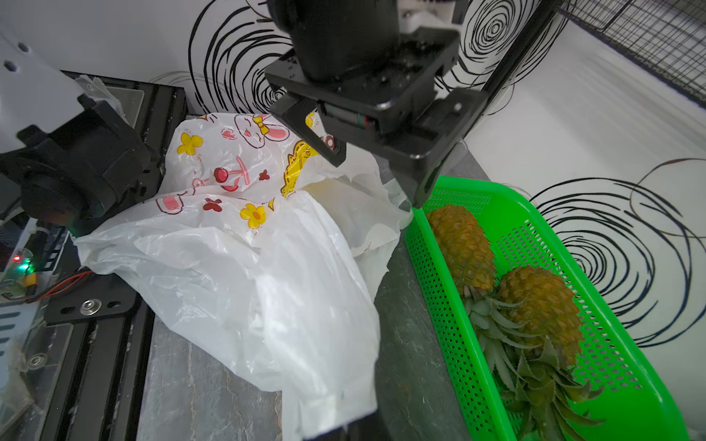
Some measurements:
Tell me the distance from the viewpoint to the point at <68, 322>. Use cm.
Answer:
24.2 centimeters.
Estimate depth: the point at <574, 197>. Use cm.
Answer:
52.7 centimeters.
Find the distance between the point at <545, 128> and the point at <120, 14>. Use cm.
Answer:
84.7 centimeters.
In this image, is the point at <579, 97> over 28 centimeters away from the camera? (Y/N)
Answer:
Y.
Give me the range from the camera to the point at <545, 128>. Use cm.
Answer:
57.4 centimeters.
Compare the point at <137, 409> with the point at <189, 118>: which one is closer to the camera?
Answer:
The point at <137, 409>.
